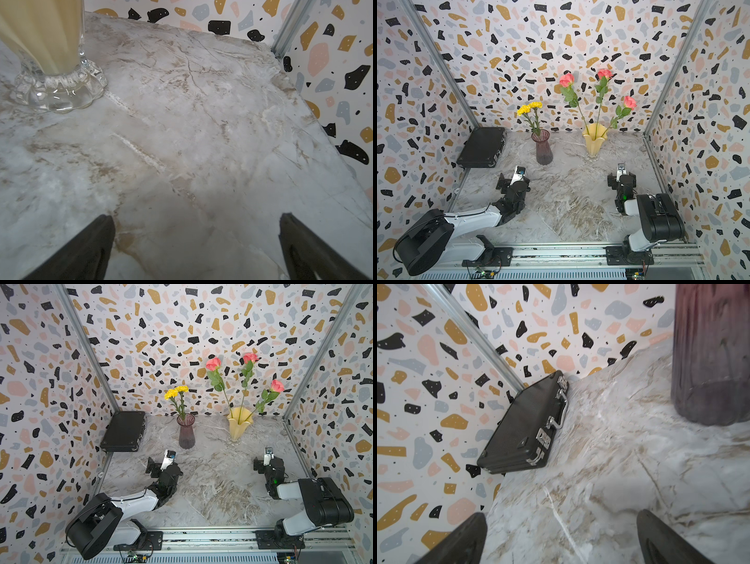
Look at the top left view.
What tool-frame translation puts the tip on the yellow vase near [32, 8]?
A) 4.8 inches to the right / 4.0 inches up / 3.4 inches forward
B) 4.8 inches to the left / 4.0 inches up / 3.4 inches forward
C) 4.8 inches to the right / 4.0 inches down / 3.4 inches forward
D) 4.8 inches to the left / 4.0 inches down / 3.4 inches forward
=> B
